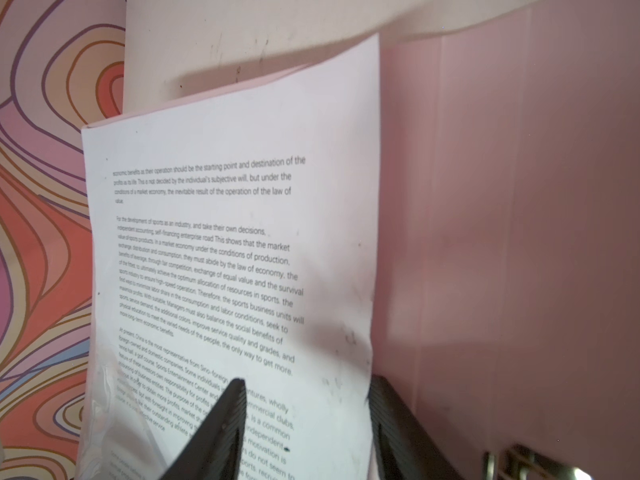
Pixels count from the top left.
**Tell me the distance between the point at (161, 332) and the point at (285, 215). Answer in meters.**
Around 0.117m

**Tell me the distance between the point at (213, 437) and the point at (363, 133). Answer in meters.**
Around 0.098m

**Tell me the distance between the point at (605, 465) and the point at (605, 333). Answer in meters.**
Around 0.029m

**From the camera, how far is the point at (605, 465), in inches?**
Around 2.7in

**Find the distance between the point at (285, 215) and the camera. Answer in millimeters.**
Around 115mm

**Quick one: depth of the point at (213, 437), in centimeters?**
Around 6.6cm

